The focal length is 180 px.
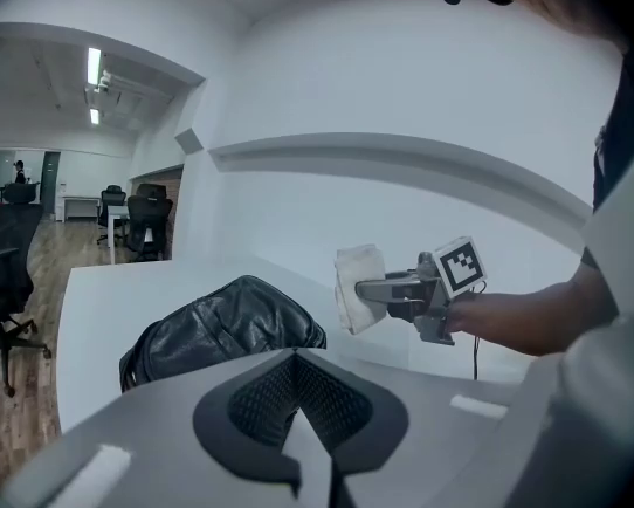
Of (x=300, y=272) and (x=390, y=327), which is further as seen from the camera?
(x=300, y=272)

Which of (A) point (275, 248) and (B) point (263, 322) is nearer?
(B) point (263, 322)

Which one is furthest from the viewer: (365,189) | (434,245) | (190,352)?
(365,189)

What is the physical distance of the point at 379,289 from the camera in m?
0.267

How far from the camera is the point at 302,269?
101.5cm

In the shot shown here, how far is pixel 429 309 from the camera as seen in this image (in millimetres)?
228

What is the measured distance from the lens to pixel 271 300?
32.3 centimetres

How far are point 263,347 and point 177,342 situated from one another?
15.9 cm

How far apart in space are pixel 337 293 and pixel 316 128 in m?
0.827

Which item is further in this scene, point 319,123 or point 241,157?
point 241,157

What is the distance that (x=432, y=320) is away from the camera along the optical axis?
0.778ft

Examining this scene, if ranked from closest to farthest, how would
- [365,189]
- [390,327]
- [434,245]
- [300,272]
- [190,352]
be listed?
1. [190,352]
2. [390,327]
3. [434,245]
4. [365,189]
5. [300,272]

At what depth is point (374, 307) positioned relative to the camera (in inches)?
11.65

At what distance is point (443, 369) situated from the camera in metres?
0.669

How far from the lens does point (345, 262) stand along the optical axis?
0.304m

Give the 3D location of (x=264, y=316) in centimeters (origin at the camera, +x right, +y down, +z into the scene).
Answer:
(-9.3, 11.3, 29.7)

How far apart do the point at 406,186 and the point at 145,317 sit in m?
1.052

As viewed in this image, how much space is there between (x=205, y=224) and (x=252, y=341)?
1446 millimetres

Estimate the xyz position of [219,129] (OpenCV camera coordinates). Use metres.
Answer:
(-0.747, -1.018, 1.132)

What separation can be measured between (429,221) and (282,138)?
86.4 centimetres

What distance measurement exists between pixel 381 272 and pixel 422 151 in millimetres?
714

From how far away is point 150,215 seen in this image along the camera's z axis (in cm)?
142.3

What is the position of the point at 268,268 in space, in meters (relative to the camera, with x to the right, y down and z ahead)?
(-0.272, 0.081, 0.962)
